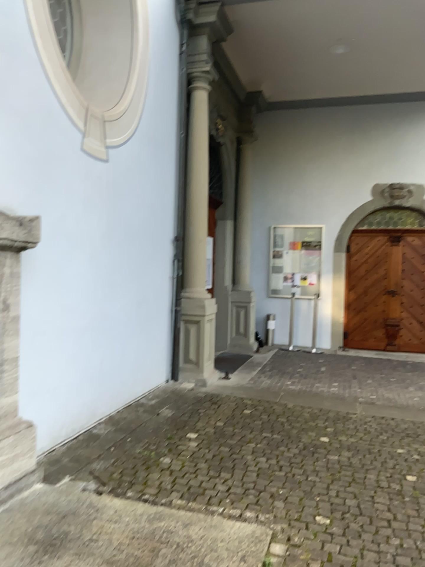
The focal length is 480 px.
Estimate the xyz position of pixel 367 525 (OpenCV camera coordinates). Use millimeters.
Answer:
(879, 1396, 2686)

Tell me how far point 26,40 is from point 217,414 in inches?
137

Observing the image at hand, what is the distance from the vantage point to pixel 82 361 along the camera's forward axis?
3834mm

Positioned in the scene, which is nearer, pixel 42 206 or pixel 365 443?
pixel 42 206

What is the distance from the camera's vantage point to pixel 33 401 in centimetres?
318

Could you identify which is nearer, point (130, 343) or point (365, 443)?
point (365, 443)

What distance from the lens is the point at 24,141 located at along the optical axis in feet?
9.96

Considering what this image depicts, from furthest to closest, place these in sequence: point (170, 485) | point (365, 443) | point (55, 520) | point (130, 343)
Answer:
point (130, 343) > point (365, 443) > point (170, 485) > point (55, 520)

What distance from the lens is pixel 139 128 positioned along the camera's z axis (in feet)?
15.6

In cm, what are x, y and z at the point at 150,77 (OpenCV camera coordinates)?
(-63, -208, 495)

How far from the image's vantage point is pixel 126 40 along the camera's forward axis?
181 inches

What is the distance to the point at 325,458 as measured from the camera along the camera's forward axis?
145 inches

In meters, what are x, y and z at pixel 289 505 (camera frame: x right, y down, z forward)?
(0.47, 1.37, 2.87)

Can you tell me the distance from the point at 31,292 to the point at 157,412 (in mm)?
2014

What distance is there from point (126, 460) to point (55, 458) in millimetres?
484

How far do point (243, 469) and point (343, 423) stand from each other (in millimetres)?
1610

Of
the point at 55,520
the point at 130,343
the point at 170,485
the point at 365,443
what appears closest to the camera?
the point at 55,520

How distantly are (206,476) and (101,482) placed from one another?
684 mm

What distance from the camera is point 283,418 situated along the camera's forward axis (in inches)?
182

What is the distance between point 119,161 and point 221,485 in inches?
113

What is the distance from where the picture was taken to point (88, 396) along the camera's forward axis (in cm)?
396

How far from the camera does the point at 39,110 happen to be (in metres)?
3.18

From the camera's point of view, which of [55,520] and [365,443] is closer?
[55,520]
